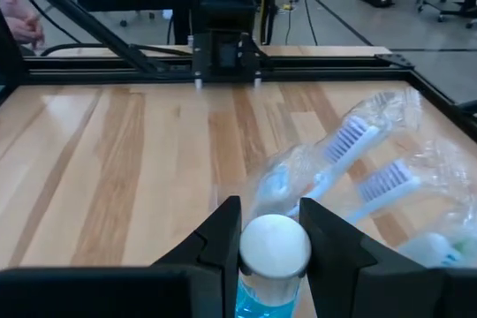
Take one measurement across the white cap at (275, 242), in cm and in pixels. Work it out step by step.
Actual size ≈ 1.9 cm
Opposite edges: (275, 215), (275, 277)
Size in pixels = 277 - 215 = 62 px
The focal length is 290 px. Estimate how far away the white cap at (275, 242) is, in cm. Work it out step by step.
Distance from the camera = focal length * actual size / size in pixels = 290 * 1.9 / 62 = 8.9 cm
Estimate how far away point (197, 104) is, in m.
0.462
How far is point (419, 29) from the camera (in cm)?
355.4
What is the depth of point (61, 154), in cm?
36.0
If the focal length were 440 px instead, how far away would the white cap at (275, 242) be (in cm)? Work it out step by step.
Distance from the camera = focal length * actual size / size in pixels = 440 * 1.9 / 62 = 13.5 cm
